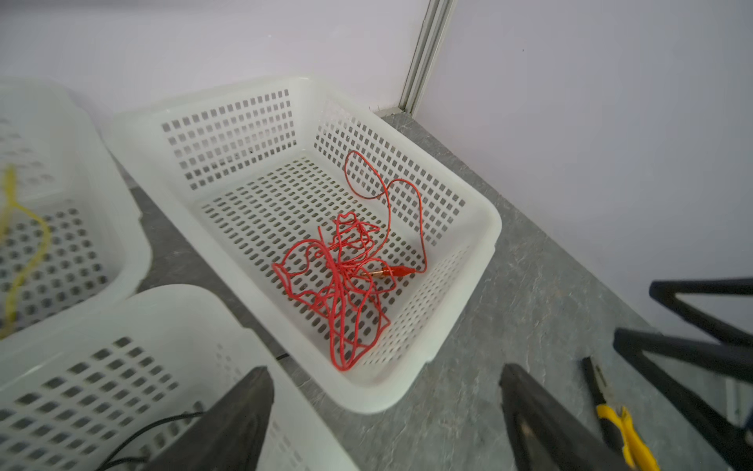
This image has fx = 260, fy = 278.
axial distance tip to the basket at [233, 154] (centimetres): 30
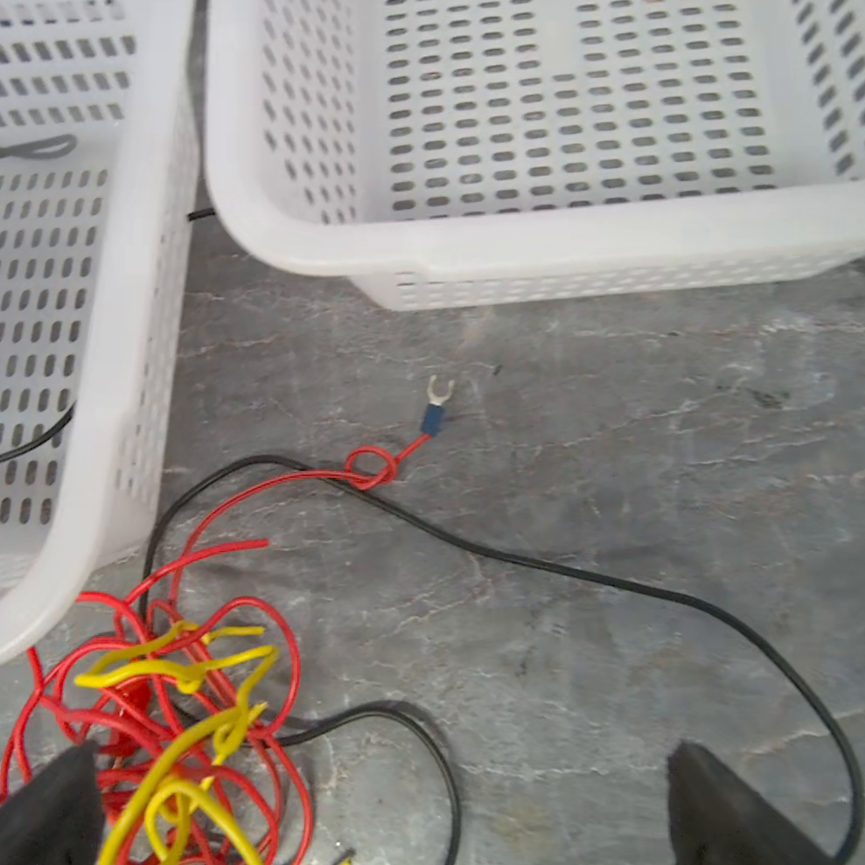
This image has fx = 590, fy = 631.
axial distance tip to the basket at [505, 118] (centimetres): 25
